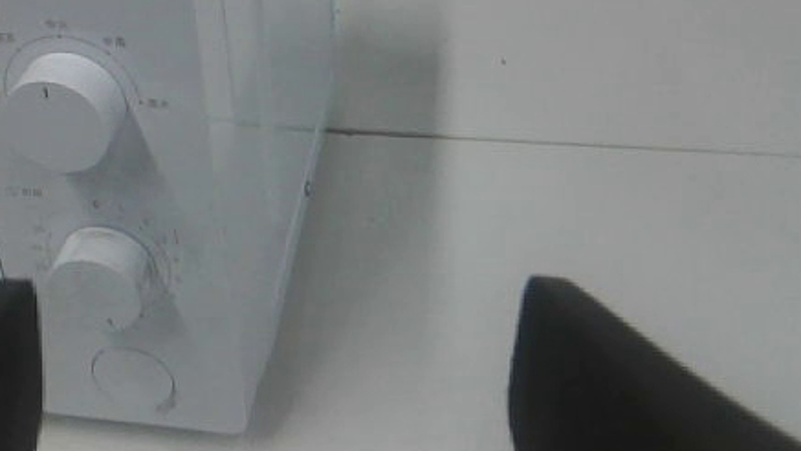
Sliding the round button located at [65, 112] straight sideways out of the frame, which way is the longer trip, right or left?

right

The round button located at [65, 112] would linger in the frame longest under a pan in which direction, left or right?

left

